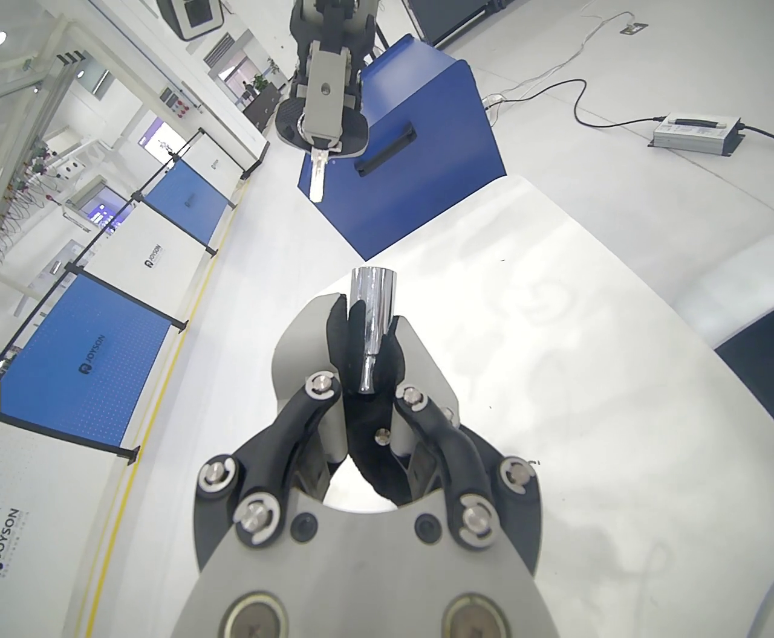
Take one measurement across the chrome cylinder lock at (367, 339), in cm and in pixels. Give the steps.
Actual size: about 5.1 cm
Opposite edges: (363, 394), (374, 266)
Apparent size = sqrt((374 - 363)^2 + (394 - 266)^2) = 128 px
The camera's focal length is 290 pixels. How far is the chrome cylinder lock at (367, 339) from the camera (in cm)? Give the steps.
Distance from the camera = focal length * actual size / apparent size = 290 * 5.1 / 128 = 11.6 cm
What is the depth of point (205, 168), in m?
4.856
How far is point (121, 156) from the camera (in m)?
4.541
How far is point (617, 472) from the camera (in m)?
0.264
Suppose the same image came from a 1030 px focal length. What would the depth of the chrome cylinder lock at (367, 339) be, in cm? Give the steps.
Distance from the camera = focal length * actual size / apparent size = 1030 * 5.1 / 128 = 41.0 cm
